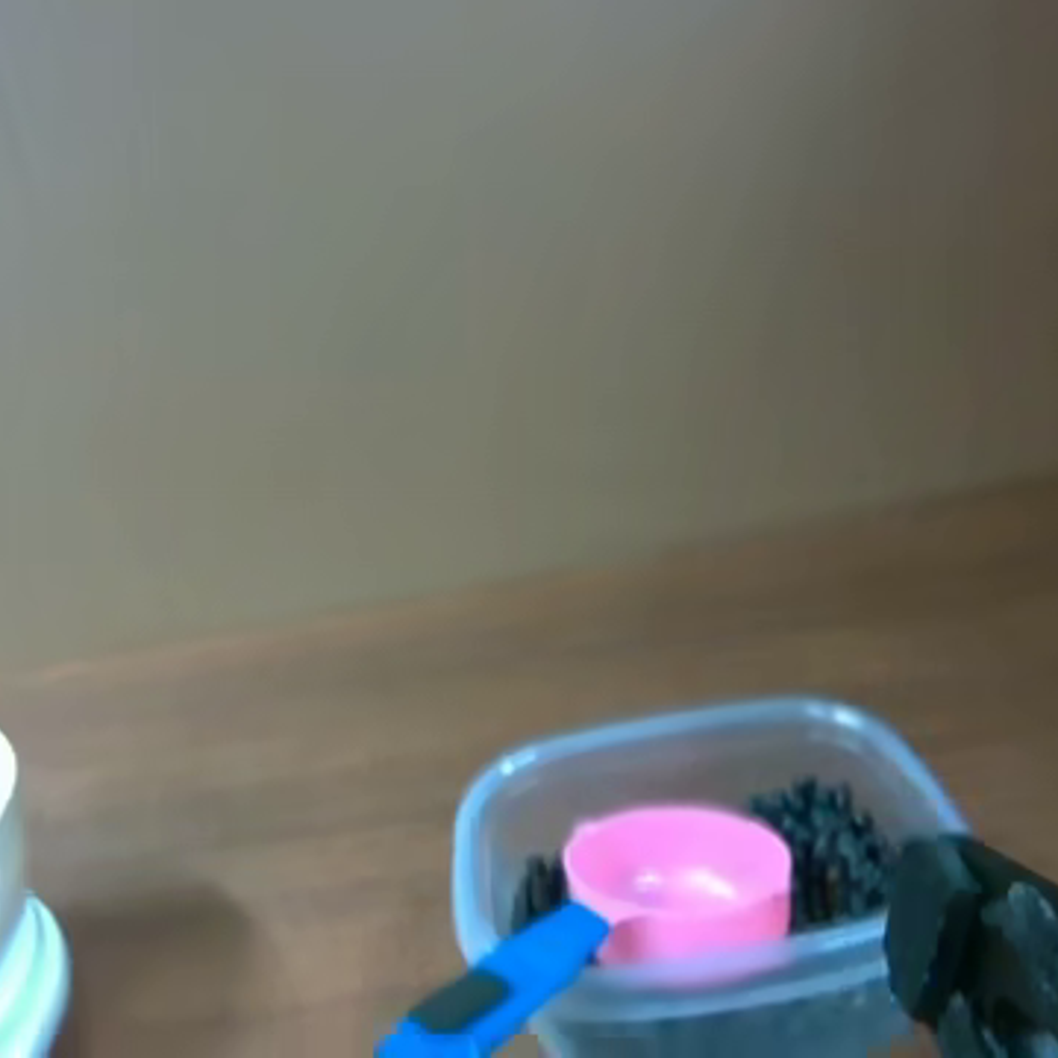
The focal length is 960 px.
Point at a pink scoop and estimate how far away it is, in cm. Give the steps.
Position in the image: (680, 868)
Opposite edges: (571, 891), (790, 868)
Apparent size = √((790 - 571)² + (891 - 868)²) = 220 px
Real size ≈ 7.3 cm
Depth = focal length × real size / apparent size = 960 × 7.3 / 220 = 31.9 cm
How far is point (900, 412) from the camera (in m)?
0.631
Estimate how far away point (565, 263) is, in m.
0.587
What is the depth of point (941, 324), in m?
0.609
